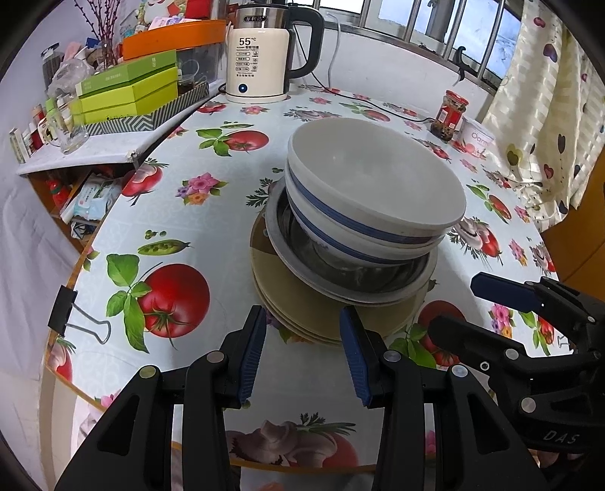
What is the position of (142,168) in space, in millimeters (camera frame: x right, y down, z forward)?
(-219, -118, 251)

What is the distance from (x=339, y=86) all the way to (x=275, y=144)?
0.47 meters

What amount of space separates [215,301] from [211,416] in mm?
132

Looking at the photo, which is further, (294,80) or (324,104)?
(294,80)

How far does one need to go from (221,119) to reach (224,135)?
74 millimetres

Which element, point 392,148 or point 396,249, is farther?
point 392,148

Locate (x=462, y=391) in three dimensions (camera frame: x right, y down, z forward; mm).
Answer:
(53, 45, 53)

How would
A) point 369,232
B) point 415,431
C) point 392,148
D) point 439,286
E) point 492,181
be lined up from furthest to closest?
point 492,181
point 439,286
point 392,148
point 369,232
point 415,431

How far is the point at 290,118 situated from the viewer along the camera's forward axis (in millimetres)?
379

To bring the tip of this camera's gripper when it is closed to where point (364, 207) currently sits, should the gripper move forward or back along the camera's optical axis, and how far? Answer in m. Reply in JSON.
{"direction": "back", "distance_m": 0.041}

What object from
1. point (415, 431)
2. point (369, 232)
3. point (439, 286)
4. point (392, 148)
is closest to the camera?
point (415, 431)

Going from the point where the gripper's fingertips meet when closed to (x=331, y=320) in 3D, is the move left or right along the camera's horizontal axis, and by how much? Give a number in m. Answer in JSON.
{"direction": "right", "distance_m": 0.020}

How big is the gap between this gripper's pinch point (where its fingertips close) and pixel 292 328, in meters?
0.03

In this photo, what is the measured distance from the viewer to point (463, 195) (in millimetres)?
110

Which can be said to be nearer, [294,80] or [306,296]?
[306,296]

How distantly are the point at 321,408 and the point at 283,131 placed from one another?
1.221 feet

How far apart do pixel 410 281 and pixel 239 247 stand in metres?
0.14

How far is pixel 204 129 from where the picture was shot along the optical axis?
325 millimetres

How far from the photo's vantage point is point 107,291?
159 millimetres

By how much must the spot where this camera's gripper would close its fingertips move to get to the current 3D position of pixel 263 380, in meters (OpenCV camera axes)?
(-0.026, 0.054, 0.015)

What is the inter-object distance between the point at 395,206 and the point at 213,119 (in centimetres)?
37.5

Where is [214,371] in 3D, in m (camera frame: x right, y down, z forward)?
(-0.030, 0.041, 0.069)

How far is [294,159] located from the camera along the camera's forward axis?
0.10 m

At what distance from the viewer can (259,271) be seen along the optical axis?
0.520 feet

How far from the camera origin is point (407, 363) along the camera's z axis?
0.232ft

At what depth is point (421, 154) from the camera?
14.2 centimetres

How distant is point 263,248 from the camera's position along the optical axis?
0.17m
